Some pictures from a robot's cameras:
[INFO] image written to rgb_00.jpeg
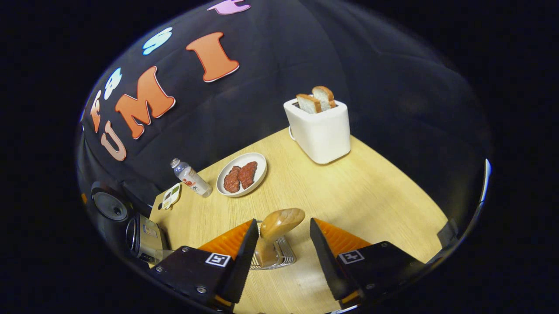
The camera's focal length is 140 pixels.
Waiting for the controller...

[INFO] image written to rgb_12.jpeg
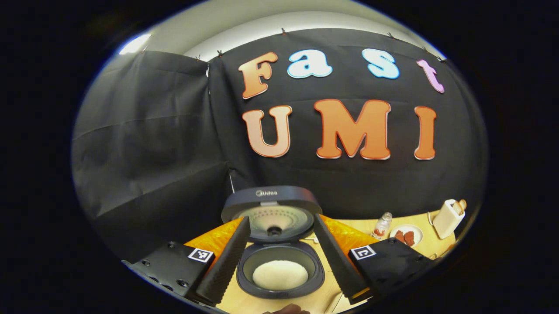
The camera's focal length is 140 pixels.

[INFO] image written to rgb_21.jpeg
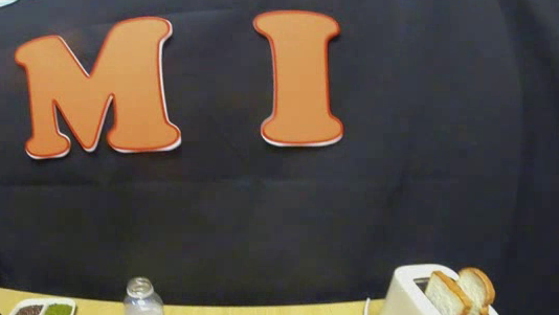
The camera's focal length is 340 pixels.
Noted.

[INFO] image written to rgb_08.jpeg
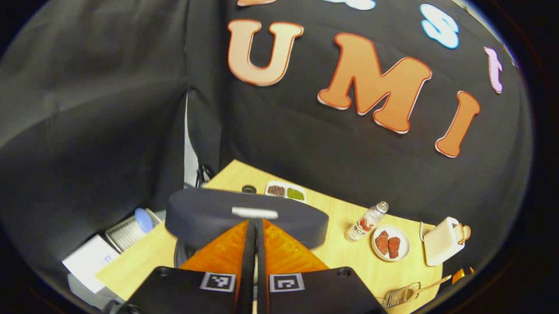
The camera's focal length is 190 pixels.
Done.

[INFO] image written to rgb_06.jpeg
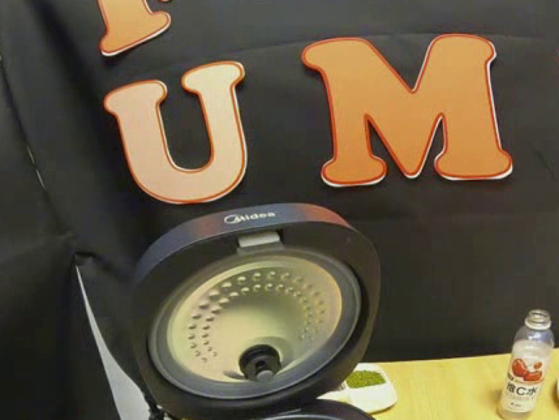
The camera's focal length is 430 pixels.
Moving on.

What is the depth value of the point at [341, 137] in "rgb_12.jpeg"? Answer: I'd estimate 57.3 cm.
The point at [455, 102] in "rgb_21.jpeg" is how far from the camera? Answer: It's 68.4 cm away.
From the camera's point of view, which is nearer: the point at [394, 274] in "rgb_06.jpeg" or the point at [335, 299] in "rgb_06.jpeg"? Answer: It looks like the point at [335, 299] in "rgb_06.jpeg" is nearer.
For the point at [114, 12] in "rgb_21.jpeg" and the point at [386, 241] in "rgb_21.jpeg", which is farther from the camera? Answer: Farther: the point at [386, 241] in "rgb_21.jpeg"
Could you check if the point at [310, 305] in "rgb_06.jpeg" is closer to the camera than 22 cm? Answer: no
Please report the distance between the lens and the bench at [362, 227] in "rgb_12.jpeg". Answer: The bench at [362, 227] in "rgb_12.jpeg" sits about 53.4 cm away.
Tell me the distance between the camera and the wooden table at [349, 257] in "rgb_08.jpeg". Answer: About 47.6 cm from the camera.
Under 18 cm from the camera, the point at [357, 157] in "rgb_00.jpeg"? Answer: no
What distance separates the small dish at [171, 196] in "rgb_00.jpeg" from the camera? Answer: Close to 53.5 cm.
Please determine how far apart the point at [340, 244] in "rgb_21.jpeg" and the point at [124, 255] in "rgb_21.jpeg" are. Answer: They're about 48.2 cm apart.
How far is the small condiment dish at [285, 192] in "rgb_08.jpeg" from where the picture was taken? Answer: Close to 71.1 cm.
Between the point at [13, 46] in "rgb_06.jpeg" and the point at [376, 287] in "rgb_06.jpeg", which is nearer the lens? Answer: That's the point at [376, 287] in "rgb_06.jpeg".
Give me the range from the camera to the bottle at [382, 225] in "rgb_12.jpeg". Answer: Depth: 35.3 cm.
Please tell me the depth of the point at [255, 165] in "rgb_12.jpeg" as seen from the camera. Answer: Somewhere near 91.4 cm.
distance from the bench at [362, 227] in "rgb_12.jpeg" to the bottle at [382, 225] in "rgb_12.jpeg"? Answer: Best guess: 21.9 cm.
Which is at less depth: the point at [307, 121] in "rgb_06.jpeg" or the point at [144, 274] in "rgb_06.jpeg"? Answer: I'd say the point at [144, 274] in "rgb_06.jpeg".
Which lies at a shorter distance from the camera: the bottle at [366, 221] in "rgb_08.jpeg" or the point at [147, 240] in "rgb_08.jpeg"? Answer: The point at [147, 240] in "rgb_08.jpeg" is in front.
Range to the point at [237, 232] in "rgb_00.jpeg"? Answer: 11.1 cm or so.
